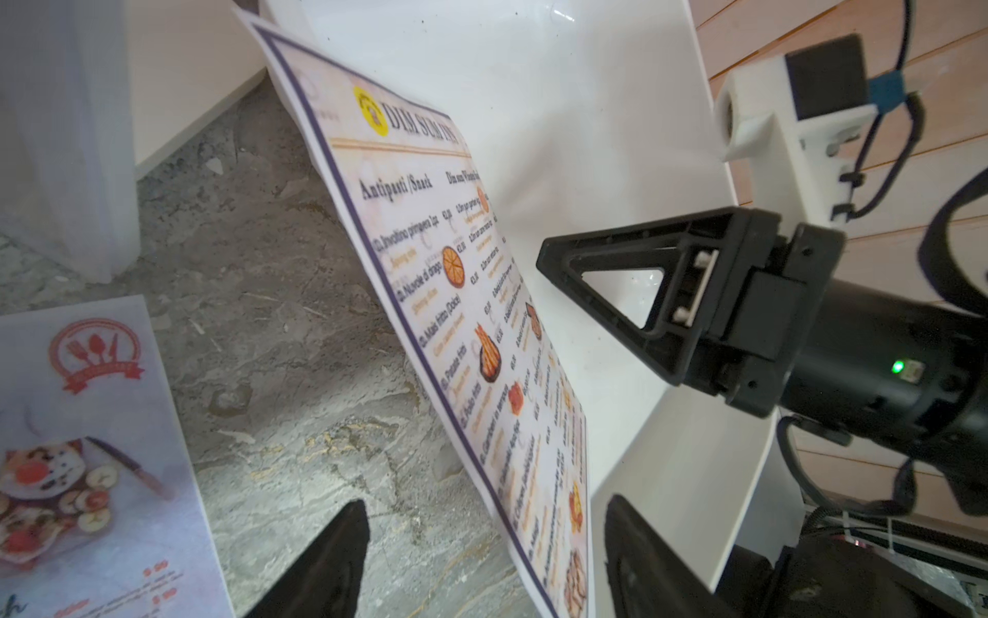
Question: From where this photo was taken, how far away is the DIM SUM INN menu near (389, 151)?
Answer: About 4 inches.

Question: Looking through the gripper camera, what's the vertical distance between the gripper's aim line and the DIM SUM INN menu near (389, 151)?
Answer: Up: 3 inches.

Question: How far should the hand move laterally to line up with the DIM SUM INN menu near (389, 151)?
Answer: Left: 1 inch.

